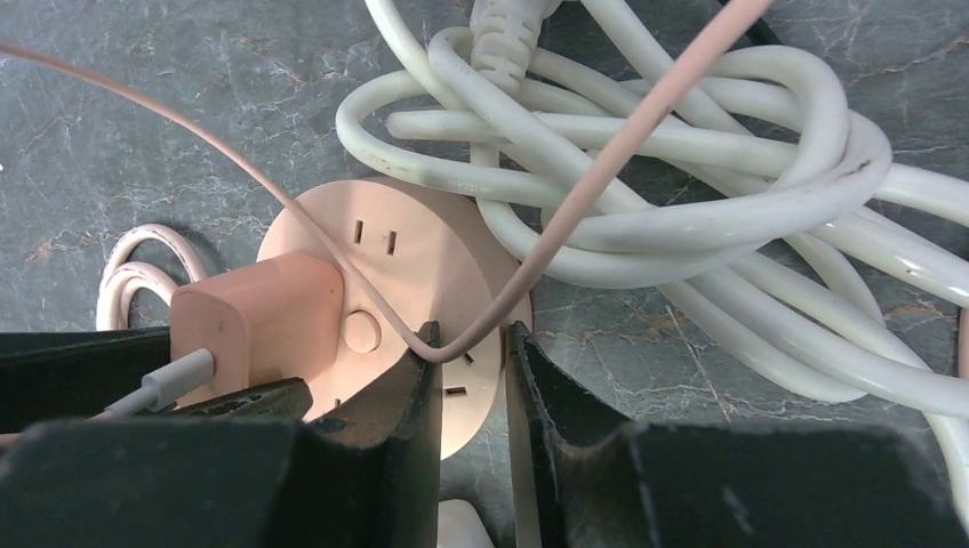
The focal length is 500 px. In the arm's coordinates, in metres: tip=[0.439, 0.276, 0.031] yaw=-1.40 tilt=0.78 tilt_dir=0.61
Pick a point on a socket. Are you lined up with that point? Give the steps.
Socket: pixel (422, 246)
Where the gripper would land if lowered straight down: (476, 331)
Offset right in the image: about -0.017 m
Offset up in the image: about 0.025 m
Image right, in the arm's axes = (cos(yaw), sin(yaw)) = (cos(-1.40), sin(-1.40)) = (0.170, -0.985)
Image up, in the arm's axes = (-sin(yaw), cos(yaw)) = (0.985, 0.170)
Move = offset right * image right + offset up * image up = -0.017 * (0.170, -0.985) + 0.025 * (0.985, 0.170) = (0.022, 0.021) m
Goal = tip + move = (0.439, 0.276) + (0.022, 0.021) = (0.461, 0.297) m
Distance to move = sqrt(0.022^2 + 0.021^2) = 0.030 m
Lined up (within 0.02 m)? 0.030 >= 0.02, so no
